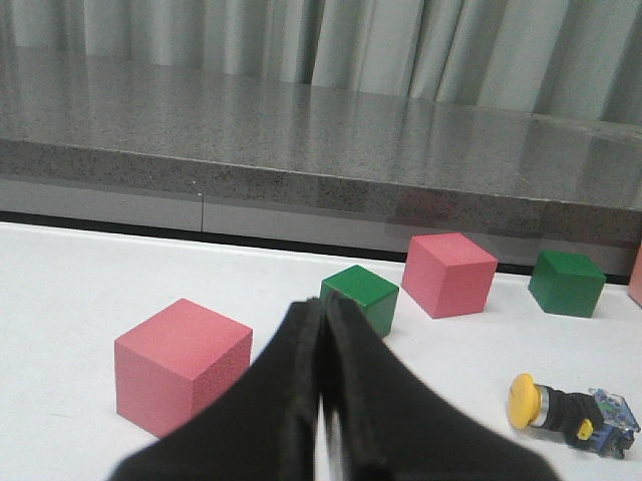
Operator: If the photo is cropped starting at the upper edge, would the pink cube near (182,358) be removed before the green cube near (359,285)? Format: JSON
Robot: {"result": "no"}
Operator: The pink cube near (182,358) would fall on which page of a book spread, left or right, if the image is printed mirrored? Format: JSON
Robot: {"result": "right"}
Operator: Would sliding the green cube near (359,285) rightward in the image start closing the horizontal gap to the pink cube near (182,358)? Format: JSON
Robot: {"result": "no"}
